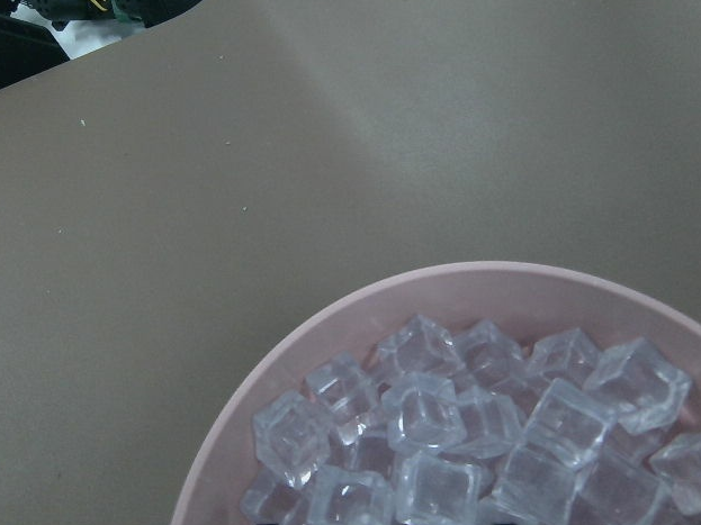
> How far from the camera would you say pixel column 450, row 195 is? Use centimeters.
32.1
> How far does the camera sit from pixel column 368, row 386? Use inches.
7.6
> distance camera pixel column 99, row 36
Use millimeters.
596
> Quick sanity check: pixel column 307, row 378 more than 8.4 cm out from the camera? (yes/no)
Yes.
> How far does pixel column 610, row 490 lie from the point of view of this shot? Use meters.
0.178
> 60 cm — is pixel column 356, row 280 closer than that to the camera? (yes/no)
Yes.
